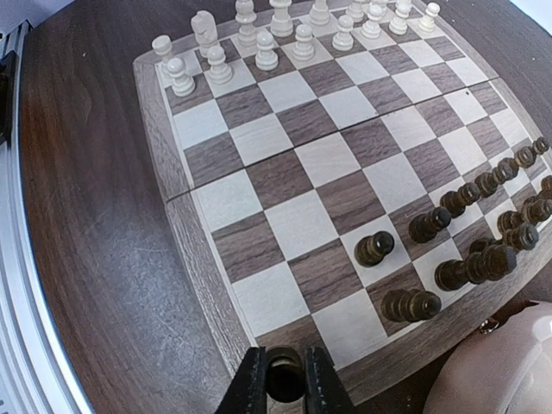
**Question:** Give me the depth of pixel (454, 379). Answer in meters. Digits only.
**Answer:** 0.130

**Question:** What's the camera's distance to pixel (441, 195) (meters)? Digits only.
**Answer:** 0.158

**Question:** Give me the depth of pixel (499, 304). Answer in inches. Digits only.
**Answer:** 5.3

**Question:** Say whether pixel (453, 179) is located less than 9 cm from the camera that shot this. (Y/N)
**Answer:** N

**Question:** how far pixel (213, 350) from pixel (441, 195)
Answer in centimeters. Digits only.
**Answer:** 16.4

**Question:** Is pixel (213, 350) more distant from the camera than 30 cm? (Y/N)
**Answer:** N

